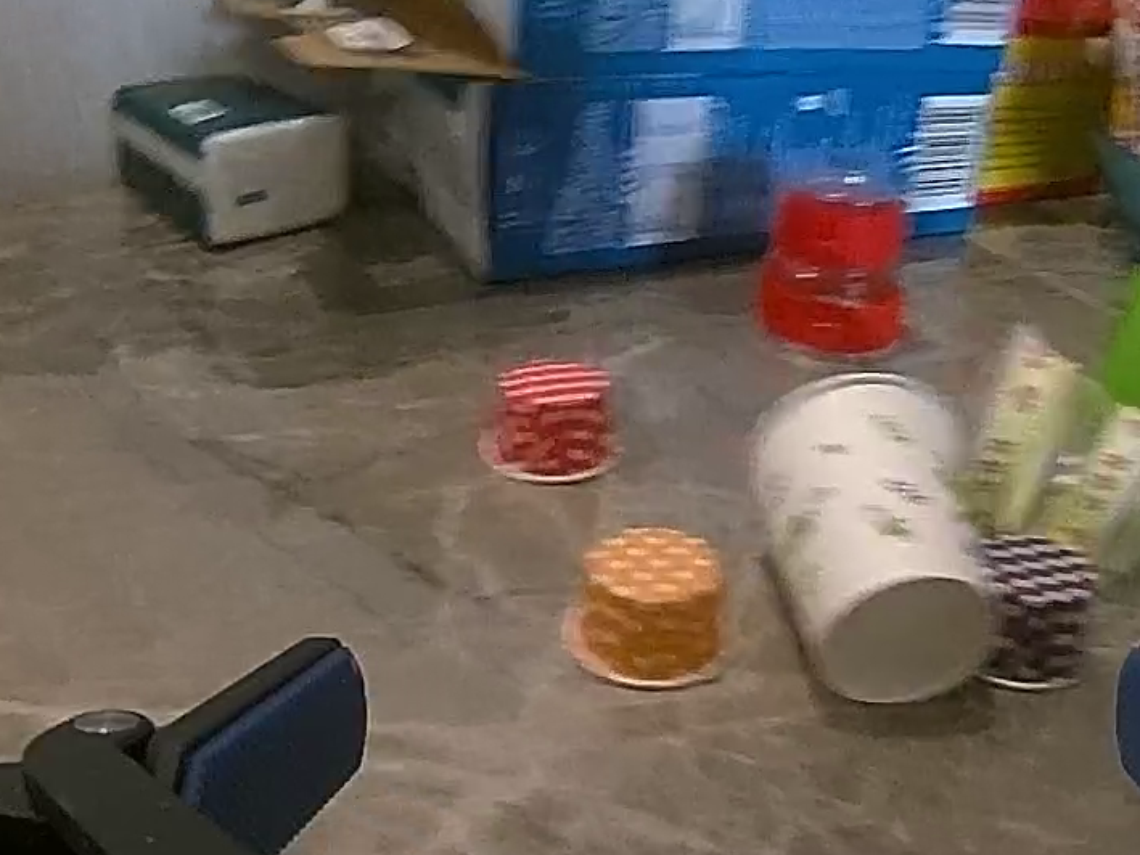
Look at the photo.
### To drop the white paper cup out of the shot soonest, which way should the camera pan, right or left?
Left.

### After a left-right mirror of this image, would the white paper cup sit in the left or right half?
Left.

